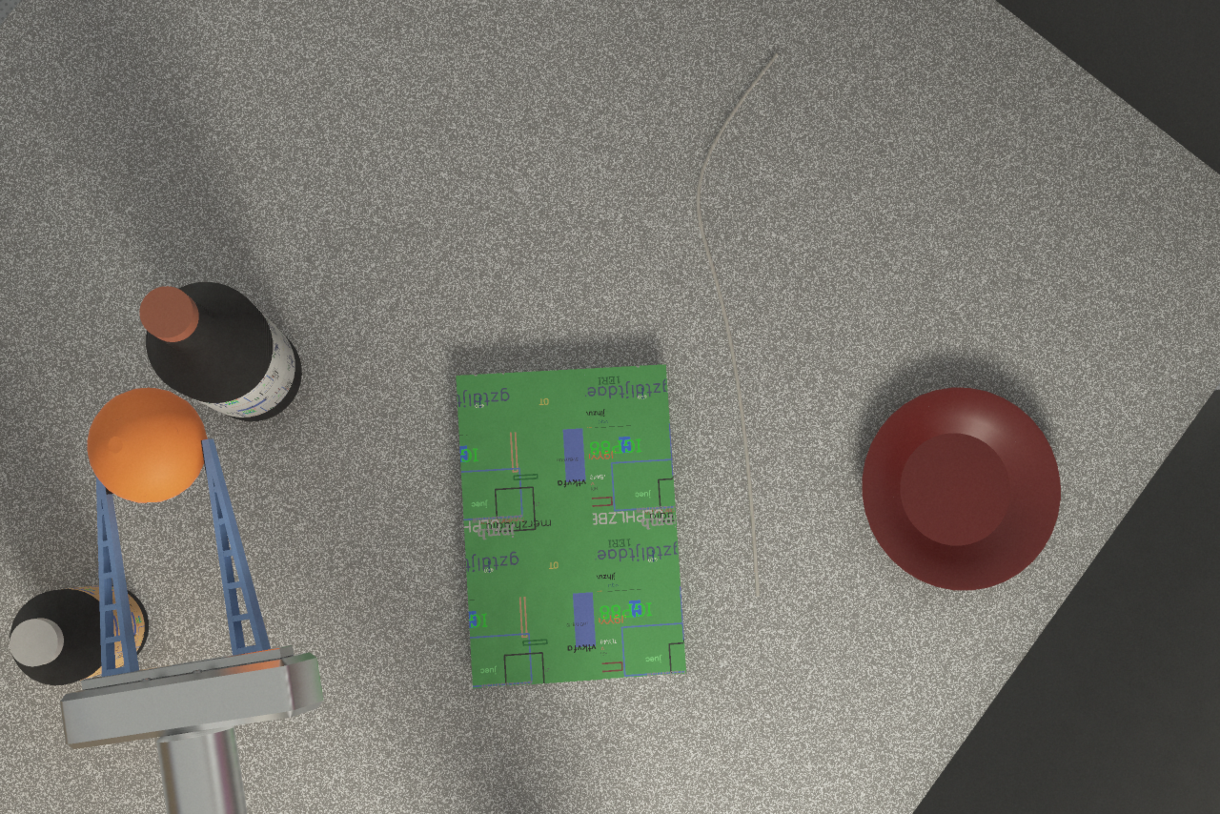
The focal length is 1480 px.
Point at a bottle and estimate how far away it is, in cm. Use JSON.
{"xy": [220, 350], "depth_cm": 92.2}
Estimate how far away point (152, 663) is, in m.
1.120
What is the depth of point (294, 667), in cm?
82.4
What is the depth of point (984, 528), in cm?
117.5
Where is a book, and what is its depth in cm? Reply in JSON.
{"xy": [570, 525], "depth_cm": 113.6}
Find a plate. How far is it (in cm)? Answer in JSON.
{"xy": [961, 489], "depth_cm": 117.6}
